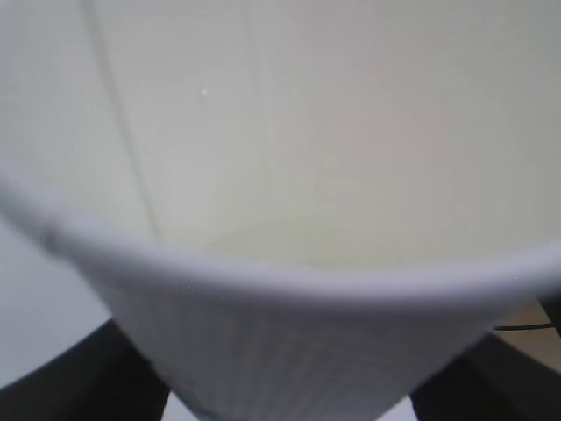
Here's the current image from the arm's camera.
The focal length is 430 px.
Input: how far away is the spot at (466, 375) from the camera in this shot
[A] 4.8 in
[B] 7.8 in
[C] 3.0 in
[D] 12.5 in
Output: [C]
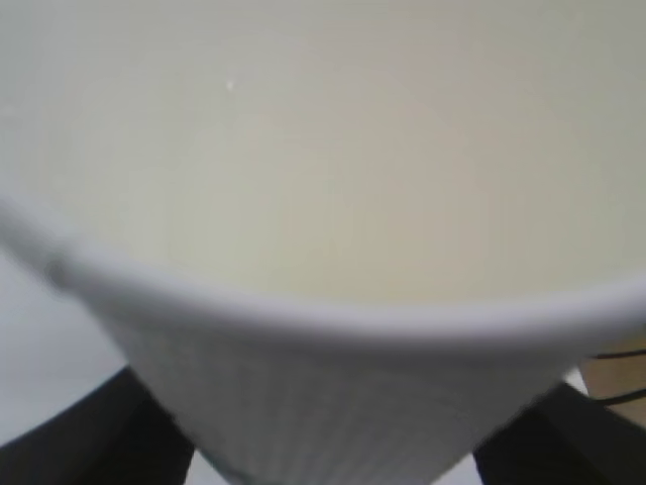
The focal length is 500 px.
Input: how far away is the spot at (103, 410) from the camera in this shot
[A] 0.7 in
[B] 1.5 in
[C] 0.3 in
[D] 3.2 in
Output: [D]
